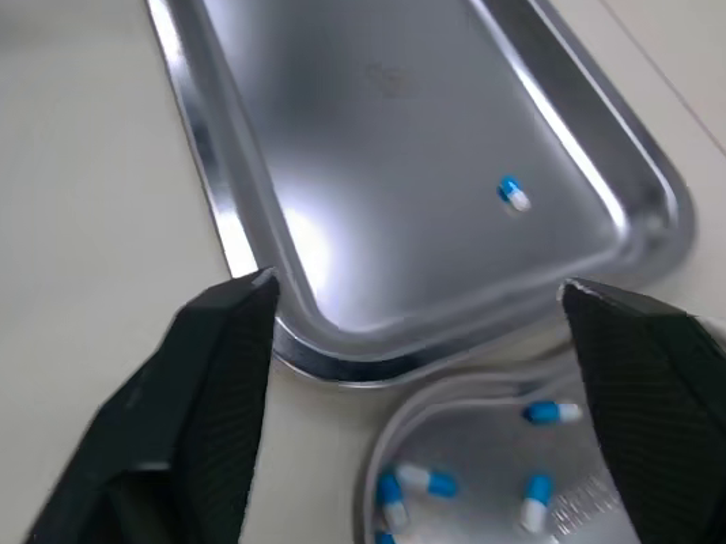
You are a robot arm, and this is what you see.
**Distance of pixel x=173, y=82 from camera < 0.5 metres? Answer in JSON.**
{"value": true}

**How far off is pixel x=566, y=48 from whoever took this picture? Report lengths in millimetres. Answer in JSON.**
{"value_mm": 273}

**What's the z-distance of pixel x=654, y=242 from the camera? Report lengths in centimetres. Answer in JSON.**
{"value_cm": 23.1}

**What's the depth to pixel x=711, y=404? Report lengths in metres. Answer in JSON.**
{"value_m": 0.061}

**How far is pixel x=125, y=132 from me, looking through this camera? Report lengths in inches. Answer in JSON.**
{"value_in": 10.0}

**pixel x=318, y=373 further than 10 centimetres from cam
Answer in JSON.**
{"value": true}

